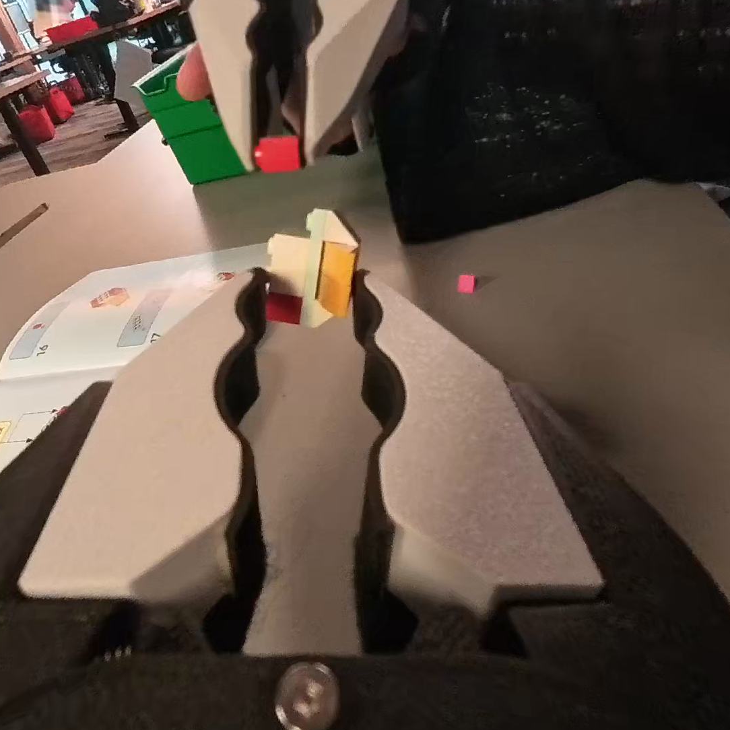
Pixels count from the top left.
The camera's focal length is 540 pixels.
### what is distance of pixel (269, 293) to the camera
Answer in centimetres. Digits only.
14.5

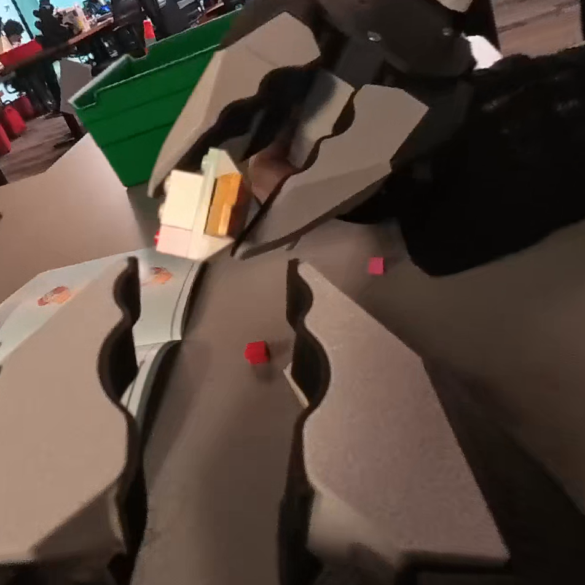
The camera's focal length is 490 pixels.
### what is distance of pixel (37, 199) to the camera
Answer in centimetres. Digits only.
59.9

